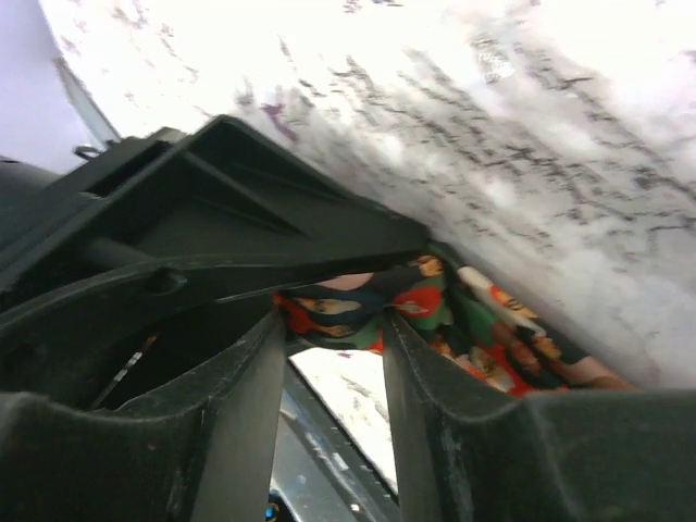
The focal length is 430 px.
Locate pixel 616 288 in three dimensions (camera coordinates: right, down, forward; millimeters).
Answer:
(63, 6, 100)

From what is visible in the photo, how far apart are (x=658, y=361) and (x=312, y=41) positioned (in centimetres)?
14.0

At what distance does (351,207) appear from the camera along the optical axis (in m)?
0.14

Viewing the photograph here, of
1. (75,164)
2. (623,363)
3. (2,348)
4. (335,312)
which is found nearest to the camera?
(2,348)

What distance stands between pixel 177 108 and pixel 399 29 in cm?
22.1

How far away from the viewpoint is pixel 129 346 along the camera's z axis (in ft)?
0.47

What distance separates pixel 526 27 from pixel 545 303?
0.07 m

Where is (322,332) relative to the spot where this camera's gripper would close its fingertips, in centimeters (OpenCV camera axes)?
(-0.4, 0.4, -0.3)

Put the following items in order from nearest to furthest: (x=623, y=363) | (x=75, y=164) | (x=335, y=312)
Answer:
(x=623, y=363) → (x=335, y=312) → (x=75, y=164)

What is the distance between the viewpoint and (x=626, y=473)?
30mm

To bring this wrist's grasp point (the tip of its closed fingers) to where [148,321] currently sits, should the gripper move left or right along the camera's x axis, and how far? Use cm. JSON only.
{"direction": "left", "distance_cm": 4.7}

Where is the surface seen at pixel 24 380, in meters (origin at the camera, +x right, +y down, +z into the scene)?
(-0.072, 0.026, 0.093)

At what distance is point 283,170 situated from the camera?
14.4 centimetres

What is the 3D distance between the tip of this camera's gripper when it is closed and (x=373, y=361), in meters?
0.08

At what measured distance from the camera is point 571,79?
8.7cm

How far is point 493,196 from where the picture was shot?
0.381 feet

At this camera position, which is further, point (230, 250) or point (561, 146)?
point (230, 250)

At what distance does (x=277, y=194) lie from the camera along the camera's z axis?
141 millimetres

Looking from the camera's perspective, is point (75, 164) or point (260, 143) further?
point (75, 164)

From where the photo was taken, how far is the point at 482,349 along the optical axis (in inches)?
5.42

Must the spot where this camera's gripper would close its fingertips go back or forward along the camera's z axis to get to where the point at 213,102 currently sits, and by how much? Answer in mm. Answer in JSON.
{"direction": "forward", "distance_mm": 87}

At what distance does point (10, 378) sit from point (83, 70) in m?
0.53

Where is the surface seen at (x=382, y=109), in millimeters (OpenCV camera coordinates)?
(10, -49, 135)

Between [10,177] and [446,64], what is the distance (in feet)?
0.43

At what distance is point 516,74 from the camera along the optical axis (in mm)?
96

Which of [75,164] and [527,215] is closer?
[527,215]
